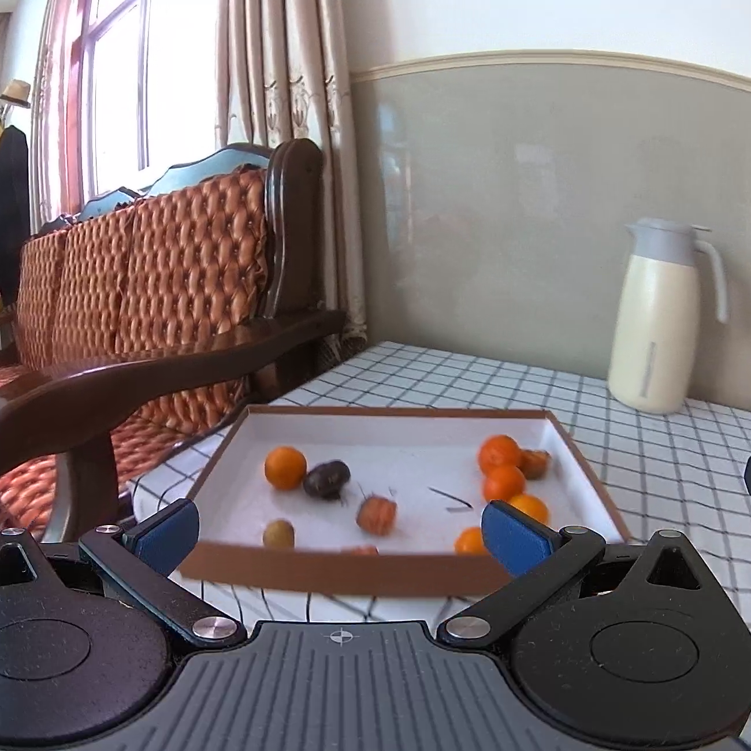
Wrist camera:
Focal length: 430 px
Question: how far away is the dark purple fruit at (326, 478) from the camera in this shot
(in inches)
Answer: 14 inches

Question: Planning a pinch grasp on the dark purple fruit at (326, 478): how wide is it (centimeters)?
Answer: 3 centimeters

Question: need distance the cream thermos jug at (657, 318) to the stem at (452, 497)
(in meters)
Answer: 0.39 meters

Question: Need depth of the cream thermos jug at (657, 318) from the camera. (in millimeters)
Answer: 455 millimeters

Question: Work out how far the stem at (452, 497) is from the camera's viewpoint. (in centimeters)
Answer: 37 centimeters

